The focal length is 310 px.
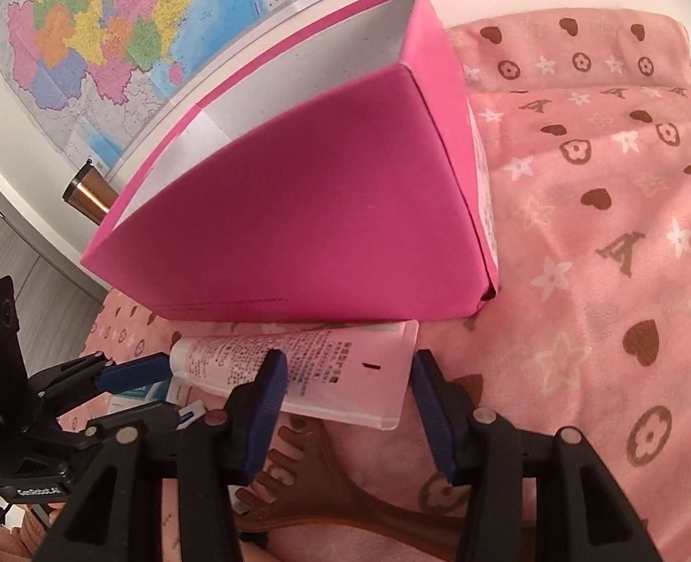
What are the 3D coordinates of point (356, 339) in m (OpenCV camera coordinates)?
(0.005, 0.025, 0.132)

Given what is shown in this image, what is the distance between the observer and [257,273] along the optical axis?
0.419 ft

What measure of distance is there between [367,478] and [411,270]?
8.2 cm

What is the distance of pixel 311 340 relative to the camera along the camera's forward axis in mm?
139

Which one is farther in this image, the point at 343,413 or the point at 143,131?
the point at 143,131

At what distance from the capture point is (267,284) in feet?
0.441

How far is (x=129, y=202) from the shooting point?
0.240m

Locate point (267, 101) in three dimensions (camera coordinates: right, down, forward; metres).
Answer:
(-0.087, -0.199, 0.295)

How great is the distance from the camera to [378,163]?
0.066 meters

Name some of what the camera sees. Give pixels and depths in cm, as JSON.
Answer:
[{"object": "copper cup", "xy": [90, 193], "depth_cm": 37.8}, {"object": "pink tube", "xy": [319, 362], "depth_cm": 12.8}, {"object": "pink cloth", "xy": [611, 266], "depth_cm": 9.4}, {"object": "brown comb", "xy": [309, 467], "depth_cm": 10.9}, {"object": "open pink box", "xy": [309, 215], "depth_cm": 8.7}]

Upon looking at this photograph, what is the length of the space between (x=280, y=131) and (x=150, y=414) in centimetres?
13.9

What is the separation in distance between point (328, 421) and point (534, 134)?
0.679ft

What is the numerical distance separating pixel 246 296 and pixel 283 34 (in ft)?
0.950

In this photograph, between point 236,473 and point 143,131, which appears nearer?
point 236,473

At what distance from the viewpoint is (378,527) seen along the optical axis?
8.1 centimetres

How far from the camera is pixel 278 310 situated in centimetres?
16.0

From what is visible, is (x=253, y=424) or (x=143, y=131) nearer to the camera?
(x=253, y=424)

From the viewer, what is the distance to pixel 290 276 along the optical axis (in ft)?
0.404
